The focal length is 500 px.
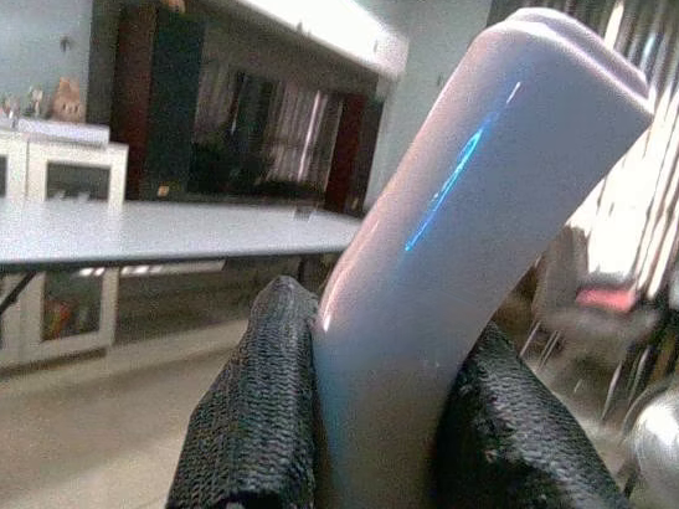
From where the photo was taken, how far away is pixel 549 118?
66 millimetres

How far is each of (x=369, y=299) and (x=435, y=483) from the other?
0.028 m

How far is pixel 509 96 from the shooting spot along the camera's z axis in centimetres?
6.6

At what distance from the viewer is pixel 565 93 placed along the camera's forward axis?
65mm

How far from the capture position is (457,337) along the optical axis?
6.8 cm

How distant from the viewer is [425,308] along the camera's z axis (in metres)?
0.067

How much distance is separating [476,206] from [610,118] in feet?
0.067

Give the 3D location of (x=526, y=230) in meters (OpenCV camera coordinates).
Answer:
(0.025, -0.003, 0.069)

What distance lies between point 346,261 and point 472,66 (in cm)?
3.3

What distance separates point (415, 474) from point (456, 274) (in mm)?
29

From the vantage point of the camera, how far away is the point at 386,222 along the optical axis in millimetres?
73

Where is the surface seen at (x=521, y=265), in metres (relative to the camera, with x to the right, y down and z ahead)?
(0.025, 0.001, 0.070)

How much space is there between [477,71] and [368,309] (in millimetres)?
36

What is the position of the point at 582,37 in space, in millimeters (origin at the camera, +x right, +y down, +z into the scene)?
(33, -29, 70)

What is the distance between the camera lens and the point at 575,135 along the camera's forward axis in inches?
2.61

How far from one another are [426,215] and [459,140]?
1.1 cm

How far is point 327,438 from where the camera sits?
72mm

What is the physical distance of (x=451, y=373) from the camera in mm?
69
